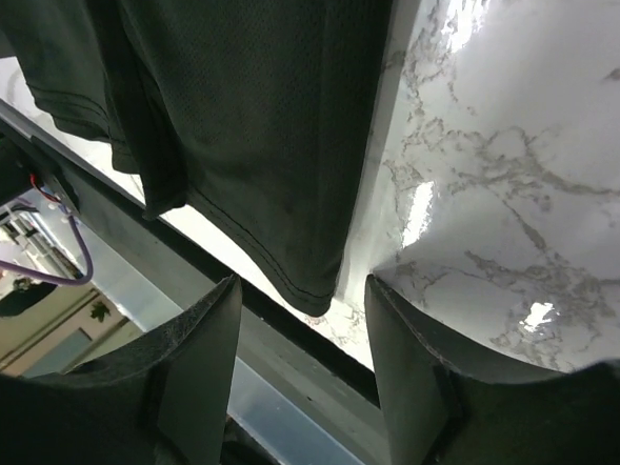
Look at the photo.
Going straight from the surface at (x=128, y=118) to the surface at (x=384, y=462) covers 25.9 centimeters.
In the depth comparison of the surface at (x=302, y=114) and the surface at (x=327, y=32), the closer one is the surface at (x=327, y=32).
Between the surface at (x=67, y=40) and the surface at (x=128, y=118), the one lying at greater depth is the surface at (x=67, y=40).
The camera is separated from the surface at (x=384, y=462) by 27.4 centimeters.
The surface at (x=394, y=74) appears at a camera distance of 8.9 centimeters.
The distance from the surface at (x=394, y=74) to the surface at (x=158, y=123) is 10.9 centimeters.
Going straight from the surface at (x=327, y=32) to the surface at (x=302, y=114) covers 2.5 centimeters.
